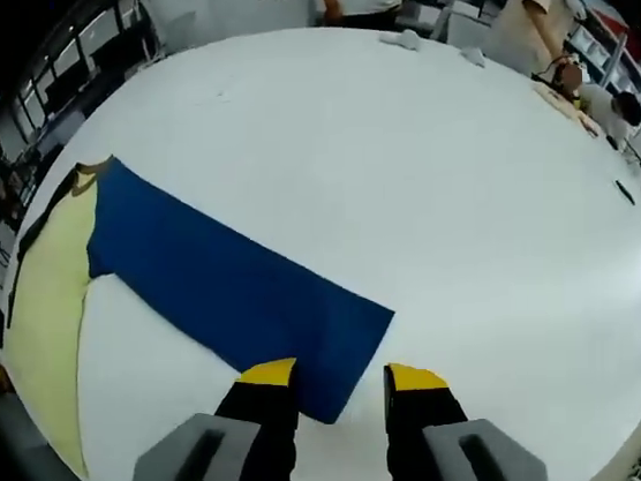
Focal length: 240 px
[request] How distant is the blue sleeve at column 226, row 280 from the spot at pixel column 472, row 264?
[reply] about 18.9 cm
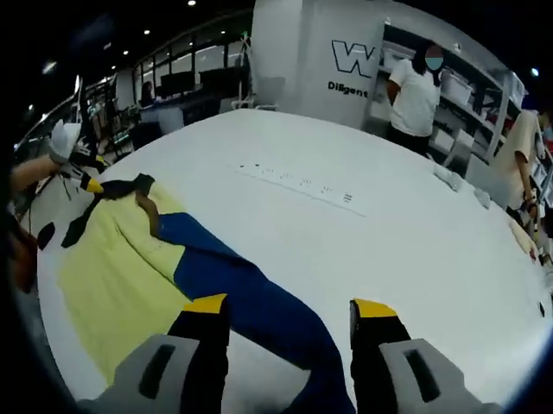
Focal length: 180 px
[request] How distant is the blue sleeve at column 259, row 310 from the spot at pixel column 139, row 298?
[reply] about 15.0 cm
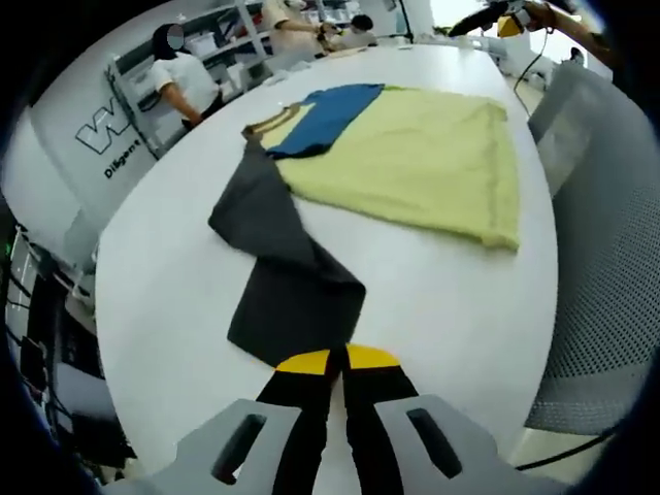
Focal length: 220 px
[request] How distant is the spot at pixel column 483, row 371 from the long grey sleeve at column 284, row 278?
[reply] about 14.9 cm
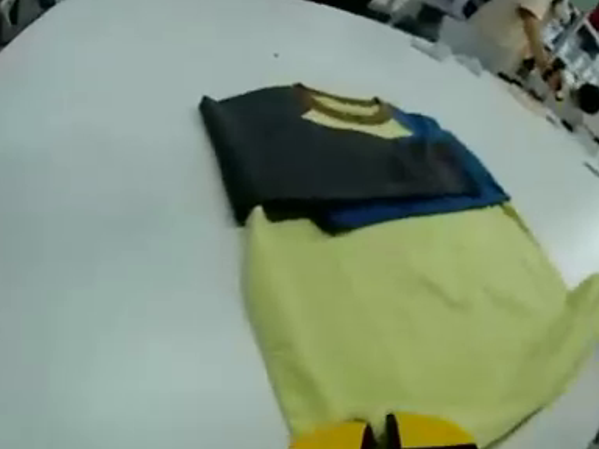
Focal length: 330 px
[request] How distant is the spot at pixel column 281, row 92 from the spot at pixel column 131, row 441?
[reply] about 34.1 cm
